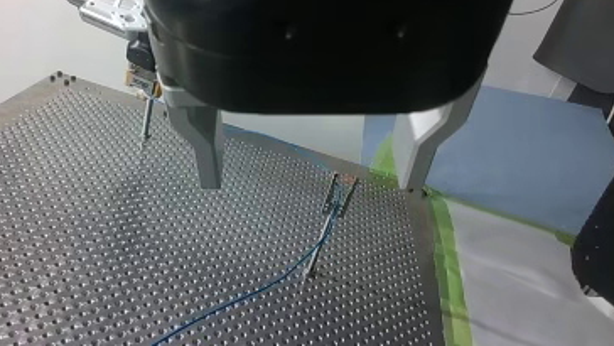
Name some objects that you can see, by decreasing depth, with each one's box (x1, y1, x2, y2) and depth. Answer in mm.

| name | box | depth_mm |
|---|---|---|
| blue cable | [224, 125, 331, 170] | 1070 |
| green tape | [430, 196, 472, 346] | 786 |
| metal bracket | [302, 172, 359, 278] | 738 |

